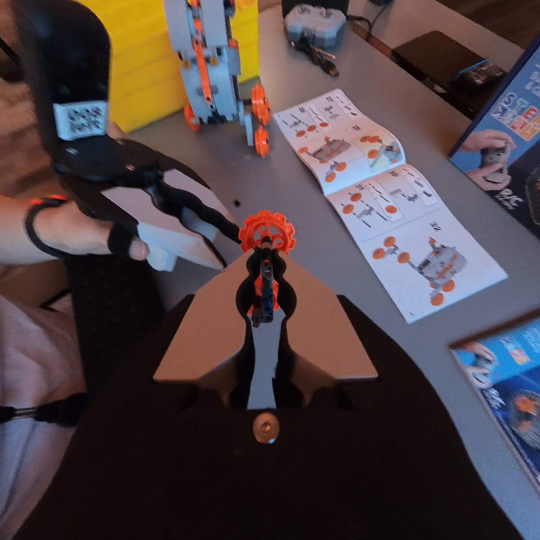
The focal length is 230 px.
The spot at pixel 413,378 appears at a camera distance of 6.4 cm.
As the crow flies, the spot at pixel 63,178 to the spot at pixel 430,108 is 46.9 cm.
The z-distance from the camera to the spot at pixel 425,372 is 22.4 cm.
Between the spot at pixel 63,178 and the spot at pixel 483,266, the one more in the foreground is the spot at pixel 63,178.
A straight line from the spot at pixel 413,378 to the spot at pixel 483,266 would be 27.6 cm long.
